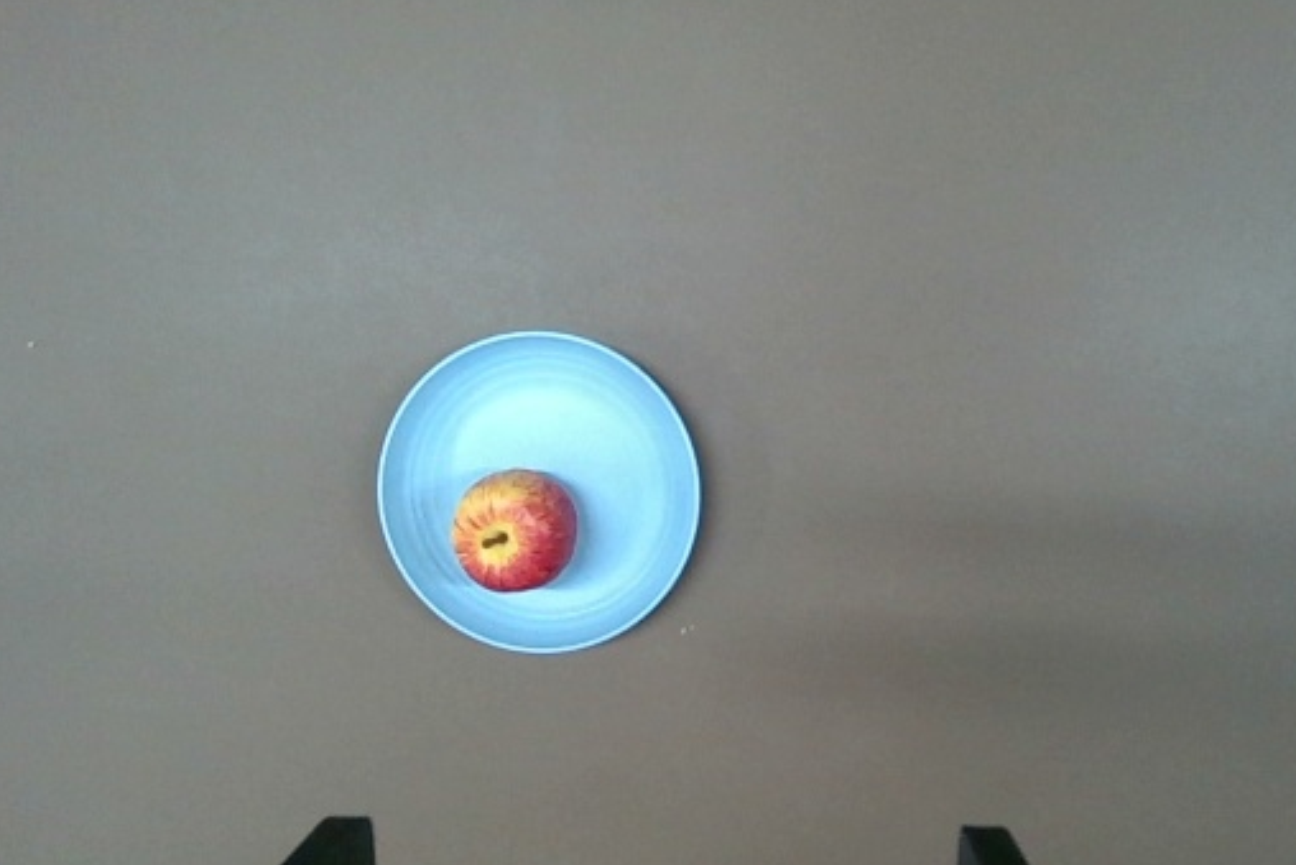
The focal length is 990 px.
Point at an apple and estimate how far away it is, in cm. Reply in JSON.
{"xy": [514, 524], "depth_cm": 57.4}
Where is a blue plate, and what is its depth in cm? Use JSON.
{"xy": [549, 401], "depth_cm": 62.0}
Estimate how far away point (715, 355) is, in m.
0.62
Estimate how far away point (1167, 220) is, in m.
0.61
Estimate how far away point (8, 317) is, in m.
0.62
